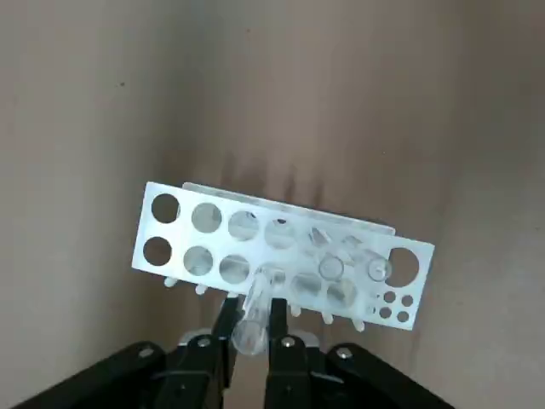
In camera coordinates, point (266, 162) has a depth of 0.342 metres.
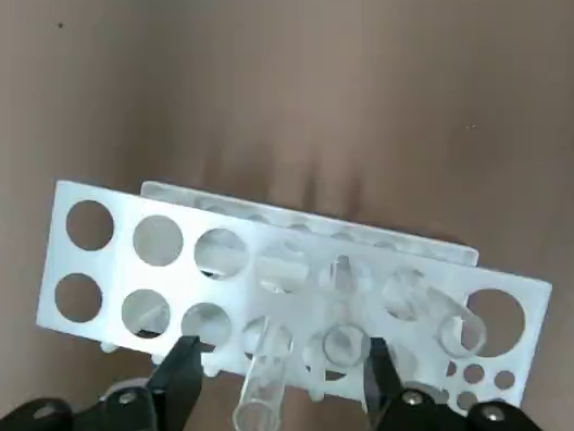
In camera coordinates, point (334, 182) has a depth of 0.276 metres.
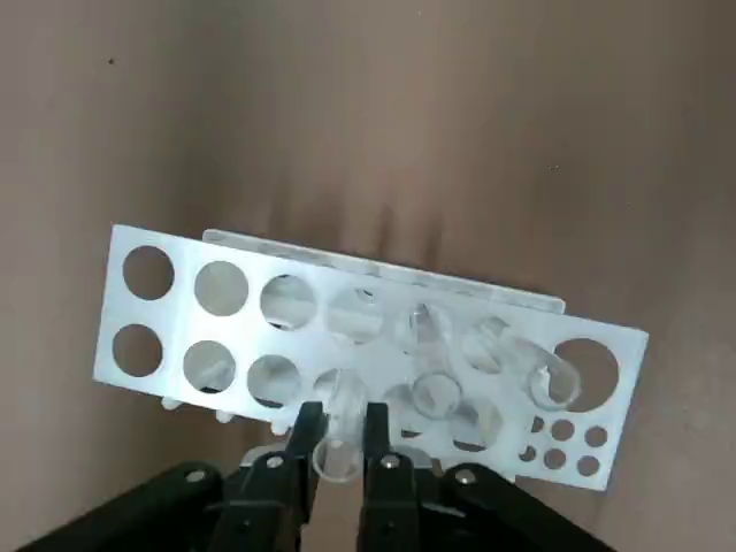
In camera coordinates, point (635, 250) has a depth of 0.265 metres.
